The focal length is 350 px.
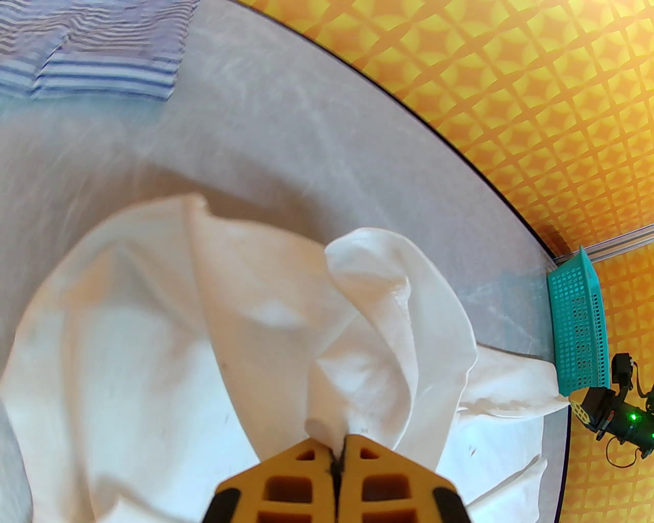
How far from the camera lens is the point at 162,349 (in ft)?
0.557

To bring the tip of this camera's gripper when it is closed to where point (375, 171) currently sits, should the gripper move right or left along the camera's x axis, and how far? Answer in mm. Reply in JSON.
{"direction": "right", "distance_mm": 54}

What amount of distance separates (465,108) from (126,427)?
52.3 cm

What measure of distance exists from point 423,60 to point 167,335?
0.414 meters

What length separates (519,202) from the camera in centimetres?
59.8

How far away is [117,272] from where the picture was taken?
0.533 ft

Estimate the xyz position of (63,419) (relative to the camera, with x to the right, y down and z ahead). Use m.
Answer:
(-0.138, 0.077, 0.120)

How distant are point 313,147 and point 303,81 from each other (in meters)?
0.085

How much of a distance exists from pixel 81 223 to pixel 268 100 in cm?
18.9

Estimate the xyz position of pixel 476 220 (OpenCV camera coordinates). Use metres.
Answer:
(0.214, -0.072, 0.453)

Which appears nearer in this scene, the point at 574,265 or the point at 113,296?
the point at 113,296

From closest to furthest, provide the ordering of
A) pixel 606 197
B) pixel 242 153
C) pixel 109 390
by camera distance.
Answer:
pixel 109 390
pixel 242 153
pixel 606 197

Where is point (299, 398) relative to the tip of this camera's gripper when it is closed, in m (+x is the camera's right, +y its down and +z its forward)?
(-0.005, 0.000, 0.026)

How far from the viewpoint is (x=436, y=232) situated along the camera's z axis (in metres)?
0.372

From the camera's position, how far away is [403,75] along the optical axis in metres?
0.386

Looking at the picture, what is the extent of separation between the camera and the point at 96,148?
167 mm

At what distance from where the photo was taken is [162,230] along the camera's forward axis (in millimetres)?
180

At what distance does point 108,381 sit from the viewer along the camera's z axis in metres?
0.145

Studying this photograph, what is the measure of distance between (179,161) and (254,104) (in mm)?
93

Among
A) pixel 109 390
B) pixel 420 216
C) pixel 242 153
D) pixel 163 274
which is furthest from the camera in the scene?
pixel 420 216

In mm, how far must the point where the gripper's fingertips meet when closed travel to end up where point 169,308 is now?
123

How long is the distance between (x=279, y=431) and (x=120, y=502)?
0.121 m

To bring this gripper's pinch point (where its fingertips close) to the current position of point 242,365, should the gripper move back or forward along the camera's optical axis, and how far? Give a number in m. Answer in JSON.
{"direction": "forward", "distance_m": 0.032}

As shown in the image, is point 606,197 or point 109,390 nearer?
point 109,390

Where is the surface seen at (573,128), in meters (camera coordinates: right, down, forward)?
(0.398, -0.231, 0.399)

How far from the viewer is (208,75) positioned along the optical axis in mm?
234

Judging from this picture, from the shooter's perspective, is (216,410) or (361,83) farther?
(361,83)
